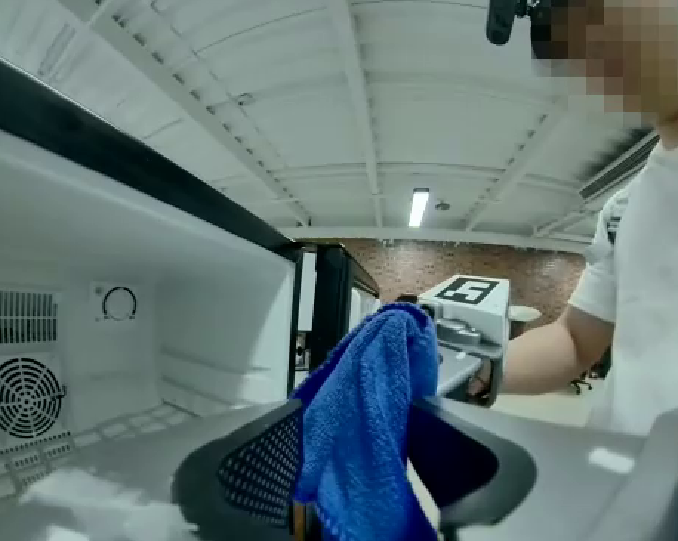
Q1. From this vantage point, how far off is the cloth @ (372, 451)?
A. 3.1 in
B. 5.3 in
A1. A

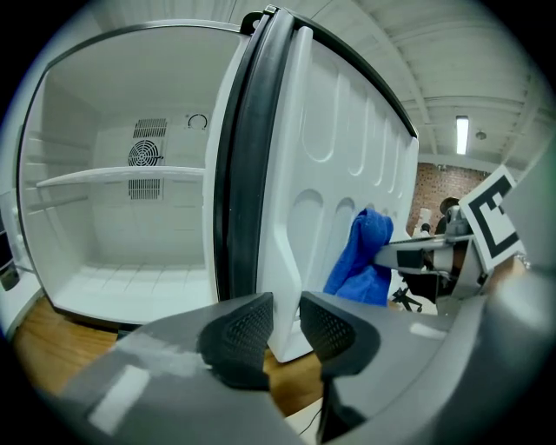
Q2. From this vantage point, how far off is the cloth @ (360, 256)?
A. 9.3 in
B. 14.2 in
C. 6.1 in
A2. C

